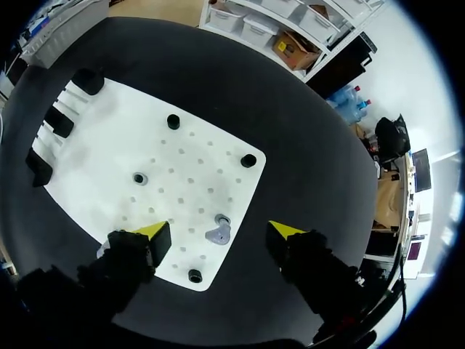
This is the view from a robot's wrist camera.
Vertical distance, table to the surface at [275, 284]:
0.0 cm
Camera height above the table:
14.2 cm
